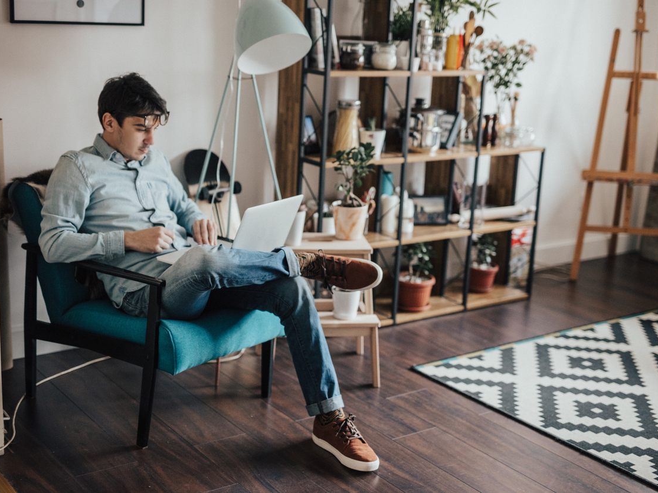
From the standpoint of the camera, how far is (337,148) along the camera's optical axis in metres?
3.29

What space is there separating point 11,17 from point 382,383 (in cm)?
198

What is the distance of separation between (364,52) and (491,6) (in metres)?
0.71

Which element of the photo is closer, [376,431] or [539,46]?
[376,431]

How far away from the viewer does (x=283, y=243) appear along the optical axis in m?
2.62

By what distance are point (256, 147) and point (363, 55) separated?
0.65 m

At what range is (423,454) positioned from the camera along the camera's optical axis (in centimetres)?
236

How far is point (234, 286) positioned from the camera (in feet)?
7.42

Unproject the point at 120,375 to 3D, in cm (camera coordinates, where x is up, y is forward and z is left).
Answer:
(-51, 286, 83)

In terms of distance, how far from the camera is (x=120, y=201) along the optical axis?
2472 millimetres

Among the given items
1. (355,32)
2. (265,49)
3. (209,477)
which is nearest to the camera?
(209,477)

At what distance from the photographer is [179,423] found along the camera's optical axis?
8.18ft

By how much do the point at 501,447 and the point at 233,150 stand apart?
1.62 meters

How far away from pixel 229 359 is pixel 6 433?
0.96 m

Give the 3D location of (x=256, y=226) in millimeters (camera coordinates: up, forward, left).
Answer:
(63, 2281, 231)

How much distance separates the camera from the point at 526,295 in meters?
4.05

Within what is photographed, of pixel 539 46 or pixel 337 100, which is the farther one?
pixel 539 46

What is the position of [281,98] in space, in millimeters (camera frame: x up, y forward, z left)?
(692, 3344, 221)

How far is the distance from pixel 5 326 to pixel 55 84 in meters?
0.96

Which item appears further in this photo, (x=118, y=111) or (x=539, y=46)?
(x=539, y=46)

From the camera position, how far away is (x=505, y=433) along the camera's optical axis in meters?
2.53

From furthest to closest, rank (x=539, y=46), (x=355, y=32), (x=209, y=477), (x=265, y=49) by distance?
1. (x=539, y=46)
2. (x=355, y=32)
3. (x=265, y=49)
4. (x=209, y=477)

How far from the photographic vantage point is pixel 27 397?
2.61 m
